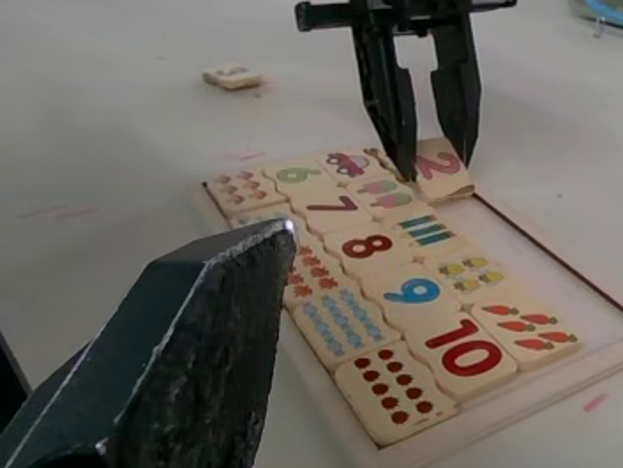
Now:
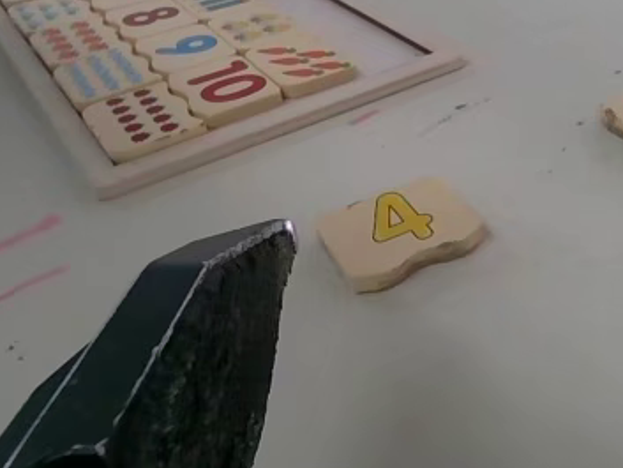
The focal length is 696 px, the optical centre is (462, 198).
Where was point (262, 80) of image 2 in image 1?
[496, 350]
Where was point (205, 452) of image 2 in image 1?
on the gripper
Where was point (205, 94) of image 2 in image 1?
[447, 363]
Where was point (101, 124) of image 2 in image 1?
[357, 394]
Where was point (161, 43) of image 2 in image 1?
[386, 285]
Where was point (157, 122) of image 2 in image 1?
[411, 399]
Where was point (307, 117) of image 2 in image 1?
[547, 401]
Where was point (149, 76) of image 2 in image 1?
[386, 331]
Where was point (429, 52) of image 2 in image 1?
out of view
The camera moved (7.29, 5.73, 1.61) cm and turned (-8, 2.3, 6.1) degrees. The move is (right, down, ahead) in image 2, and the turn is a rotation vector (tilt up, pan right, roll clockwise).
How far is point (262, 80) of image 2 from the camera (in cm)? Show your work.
In image 1: (496, 350)
Lens distortion: small
Without the rotation = (496, 350) rotated by (8, -2.3, -6.1) degrees = (478, 248)
Shift in x = 478 − 262 = 216 px
Pixels from centre = 478 − 462 = 16 px
Depth = (focal length × move right − pixels from centre × move ahead) / shift = (696 × 7.29 − 16 × 1.61) / 216 = (5073.84 − 25.76) / 216 = 5048.08 / 216 = 23.4 cm
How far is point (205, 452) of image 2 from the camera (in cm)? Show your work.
In image 1: it moves with the camera, so can't triangulate
Depth ≈ 7.0 cm
